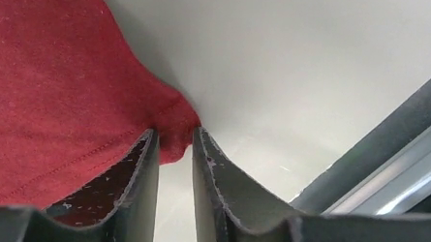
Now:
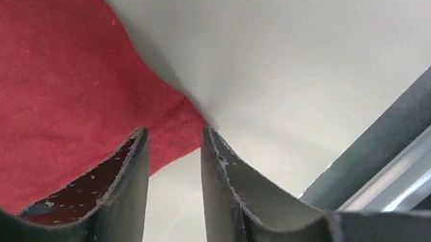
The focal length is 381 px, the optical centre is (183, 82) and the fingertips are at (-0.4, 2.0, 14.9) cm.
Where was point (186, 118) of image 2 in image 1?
[181, 117]
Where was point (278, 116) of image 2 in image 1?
[279, 117]
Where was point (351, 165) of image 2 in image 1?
[347, 164]
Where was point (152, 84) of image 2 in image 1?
[145, 80]
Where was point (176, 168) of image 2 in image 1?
[169, 169]
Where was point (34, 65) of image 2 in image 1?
[9, 56]
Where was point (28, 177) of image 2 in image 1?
[4, 176]
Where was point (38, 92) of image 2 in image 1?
[14, 86]
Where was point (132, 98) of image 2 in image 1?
[122, 94]
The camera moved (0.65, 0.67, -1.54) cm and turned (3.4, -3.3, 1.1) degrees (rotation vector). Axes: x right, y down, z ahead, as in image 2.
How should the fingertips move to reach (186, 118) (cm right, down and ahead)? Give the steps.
Same point in image 1: (181, 117)
Lens distortion: small
With the camera's turn undone = (181, 117) rotated by (-3.4, 3.3, -1.1) degrees = (204, 140)
Shift in y = 140 − 118 = 22 px
Pixels from centre = 140 − 82 = 58 px
Depth = (focal length × move down − pixels from centre × move ahead) ÷ shift = (381 × 0.67 − 58 × (-1.54)) ÷ 22 = (255.27 − (-89.32)) ÷ 22 = 344.59 ÷ 22 = 15.7 cm
Right of the camera = (x − centre x) × depth ÷ focal length = (186 − 183) × 15.7 ÷ 381 = 0.1 cm
Down from the camera = (y − centre y) × depth ÷ focal length = (118 − 82) × 15.7 ÷ 381 = 1.5 cm
From the fingertips = (right, down, depth) − fingertips = (0.1, 1.5, 15.7) − (-0.4, 2.0, 14.9) = (0.5, -0.5, 0.8) cm
Would the fingertips close on that exact spot? maybe
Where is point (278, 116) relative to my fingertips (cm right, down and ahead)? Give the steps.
Same point in image 1: (279, 117)
Lens distortion: small
With the camera's turn undone = (279, 117) rotated by (-3.4, 3.3, -1.1) degrees = (304, 139)
Shift in x = 304 − 278 = 26 px
Pixels from centre = 304 − 183 = 121 px
Depth = (focal length × move right − pixels from centre × move ahead) ÷ shift = (381 × 0.65 − 121 × (-1.54)) ÷ 26 = (247.65 − (-186.34)) ÷ 26 = 433.99 ÷ 26 = 16.7 cm
Right of the camera = (x − centre x) × depth ÷ focal length = (278 − 183) × 16.7 ÷ 381 = 4.2 cm
Down from the camera = (y − centre y) × depth ÷ focal length = (116 − 82) × 16.7 ÷ 381 = 1.5 cm
From the fingertips = (right, down, depth) − fingertips = (4.2, 1.5, 16.7) − (-0.4, 2.0, 14.9) = (4.6, -0.5, 1.8) cm
Would the fingertips close on that exact spot? no
